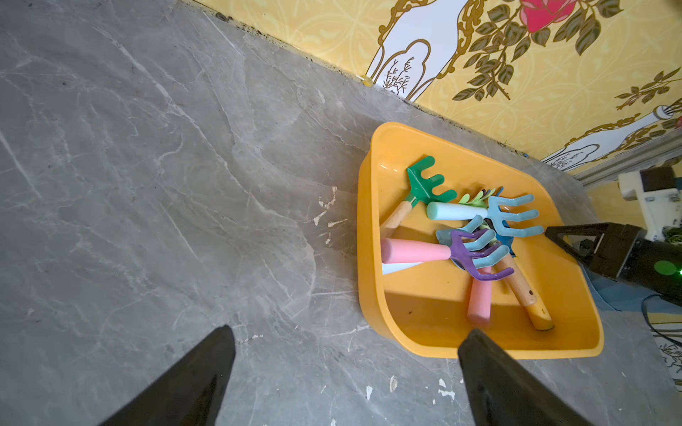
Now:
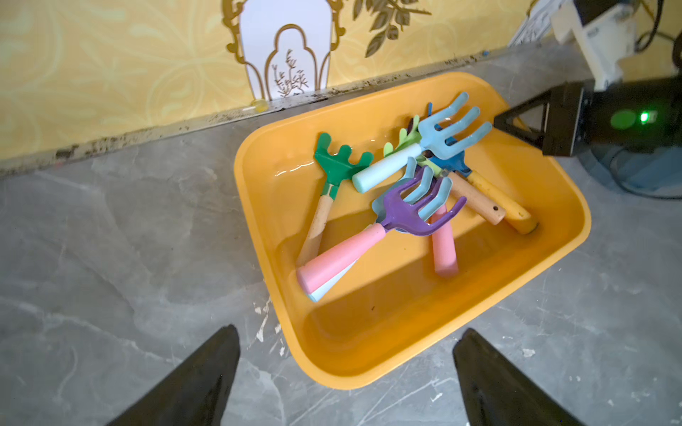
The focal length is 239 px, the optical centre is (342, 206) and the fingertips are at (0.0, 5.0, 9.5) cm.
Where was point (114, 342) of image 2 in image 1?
[212, 153]
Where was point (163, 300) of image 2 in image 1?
[257, 151]
